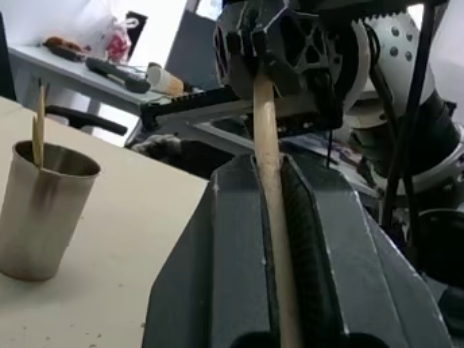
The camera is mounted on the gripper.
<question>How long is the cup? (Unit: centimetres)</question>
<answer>around 10.2 cm</answer>
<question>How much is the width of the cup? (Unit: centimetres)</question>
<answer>Looks like 5.4 cm.</answer>
